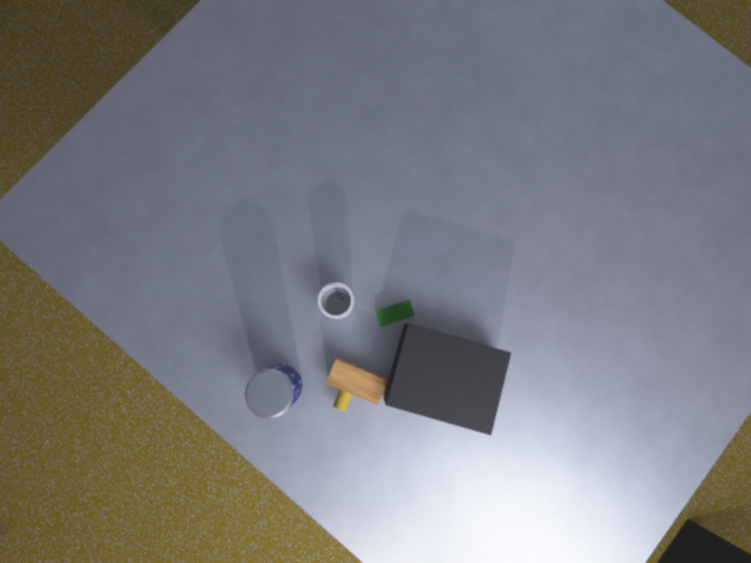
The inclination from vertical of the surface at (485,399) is 90 degrees.
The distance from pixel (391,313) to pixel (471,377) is 17.5 cm.
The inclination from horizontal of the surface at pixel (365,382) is 0 degrees.
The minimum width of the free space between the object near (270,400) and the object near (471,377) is 14.3 cm.
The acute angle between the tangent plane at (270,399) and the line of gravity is 90 degrees.
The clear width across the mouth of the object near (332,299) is 5.0 cm.
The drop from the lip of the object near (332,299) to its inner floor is 6.8 cm.
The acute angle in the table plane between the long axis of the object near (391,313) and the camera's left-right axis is 18 degrees.
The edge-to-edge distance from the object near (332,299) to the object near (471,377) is 9.5 cm.
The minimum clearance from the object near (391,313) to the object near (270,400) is 16.5 cm.
